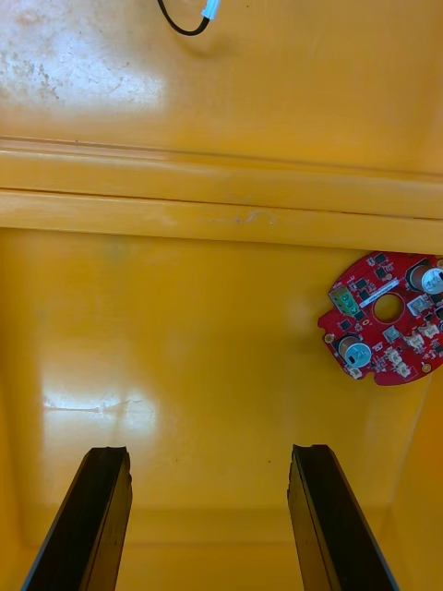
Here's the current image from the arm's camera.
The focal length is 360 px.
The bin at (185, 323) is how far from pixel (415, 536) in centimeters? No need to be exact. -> 24
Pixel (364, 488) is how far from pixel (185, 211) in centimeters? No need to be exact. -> 28
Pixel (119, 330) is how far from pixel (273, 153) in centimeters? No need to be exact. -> 14
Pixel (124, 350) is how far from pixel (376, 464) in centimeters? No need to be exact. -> 22
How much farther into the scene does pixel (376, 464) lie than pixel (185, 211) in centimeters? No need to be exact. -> 13
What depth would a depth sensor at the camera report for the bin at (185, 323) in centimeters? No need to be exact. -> 24
